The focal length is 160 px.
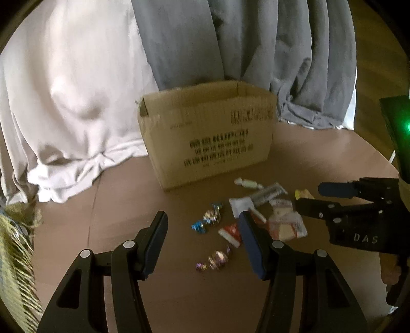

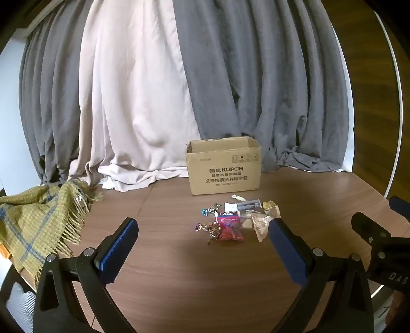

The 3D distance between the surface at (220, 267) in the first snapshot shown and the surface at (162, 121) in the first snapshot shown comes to 20.9 cm.
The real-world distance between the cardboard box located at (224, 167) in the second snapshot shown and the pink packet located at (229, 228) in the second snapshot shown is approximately 19.3 cm.
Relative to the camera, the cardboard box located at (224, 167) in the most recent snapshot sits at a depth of 46.6 cm.
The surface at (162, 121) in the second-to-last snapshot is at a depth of 20.0 cm.
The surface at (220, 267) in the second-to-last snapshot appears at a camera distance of 18.0 cm.
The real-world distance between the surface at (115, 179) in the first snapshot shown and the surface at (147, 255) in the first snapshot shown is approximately 31.8 cm.
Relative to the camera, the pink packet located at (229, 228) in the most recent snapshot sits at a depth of 33.7 cm.
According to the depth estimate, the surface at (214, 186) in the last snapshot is 49.9 cm from the camera.
